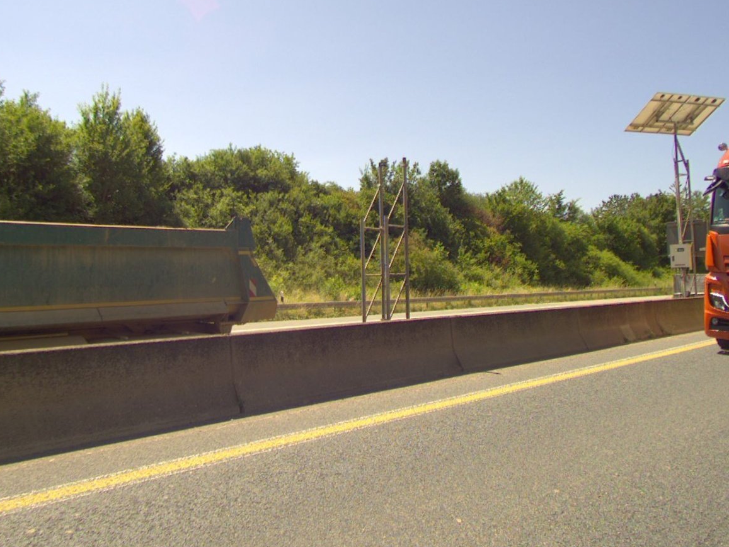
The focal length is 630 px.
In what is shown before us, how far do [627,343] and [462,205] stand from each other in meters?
46.9

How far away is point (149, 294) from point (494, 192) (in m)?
58.2

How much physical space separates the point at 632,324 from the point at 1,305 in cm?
1223

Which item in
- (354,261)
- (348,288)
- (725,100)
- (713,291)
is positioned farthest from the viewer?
(354,261)

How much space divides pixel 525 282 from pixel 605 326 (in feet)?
134

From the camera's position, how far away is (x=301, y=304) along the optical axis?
30.9m

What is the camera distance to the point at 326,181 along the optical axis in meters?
49.8

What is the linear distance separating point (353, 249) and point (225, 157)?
1098cm

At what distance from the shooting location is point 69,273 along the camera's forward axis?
7786 mm

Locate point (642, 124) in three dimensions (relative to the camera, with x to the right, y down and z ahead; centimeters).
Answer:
(861, -448, 2069)

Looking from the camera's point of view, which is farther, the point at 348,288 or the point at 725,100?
the point at 348,288

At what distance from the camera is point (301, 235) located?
42.4 meters

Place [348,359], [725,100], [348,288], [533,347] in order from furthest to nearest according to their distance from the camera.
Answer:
[348,288], [725,100], [533,347], [348,359]

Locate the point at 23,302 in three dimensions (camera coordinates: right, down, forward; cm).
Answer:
(-427, 36, 740)

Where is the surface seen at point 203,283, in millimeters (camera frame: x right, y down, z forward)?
(-2469, 154, 9358)

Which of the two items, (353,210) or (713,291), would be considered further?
(353,210)

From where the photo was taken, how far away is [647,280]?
67015 millimetres

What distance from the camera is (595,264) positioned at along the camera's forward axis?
65.9 meters

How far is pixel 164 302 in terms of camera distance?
892 centimetres

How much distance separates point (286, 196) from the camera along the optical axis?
143 feet

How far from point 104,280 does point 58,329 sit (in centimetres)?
102

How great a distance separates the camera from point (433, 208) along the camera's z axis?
179 ft

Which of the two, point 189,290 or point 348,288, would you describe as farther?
point 348,288
